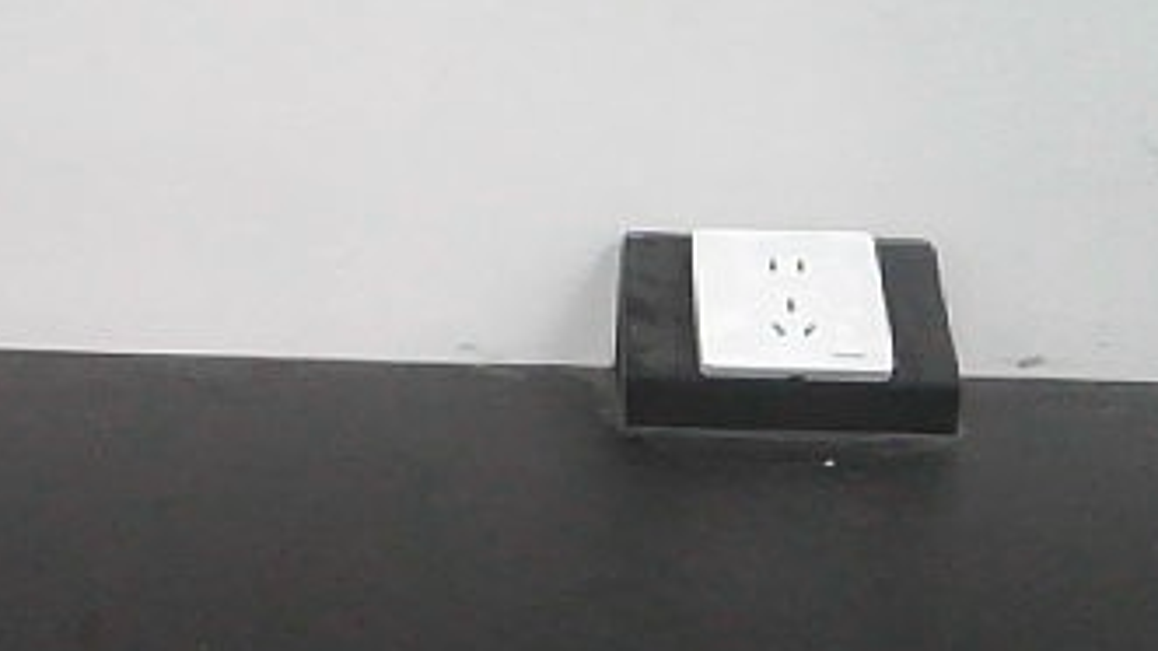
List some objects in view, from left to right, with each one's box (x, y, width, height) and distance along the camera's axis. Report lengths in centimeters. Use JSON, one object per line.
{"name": "black box", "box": [616, 231, 343, 203], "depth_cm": 74.4}
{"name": "white power socket", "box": [693, 231, 203, 151], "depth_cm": 76.3}

